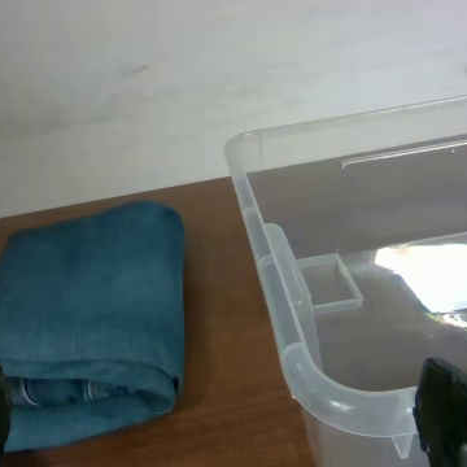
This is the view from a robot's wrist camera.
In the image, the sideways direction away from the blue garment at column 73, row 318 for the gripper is right.
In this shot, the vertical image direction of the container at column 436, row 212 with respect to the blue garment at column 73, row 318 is up.
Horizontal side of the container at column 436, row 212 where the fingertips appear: left
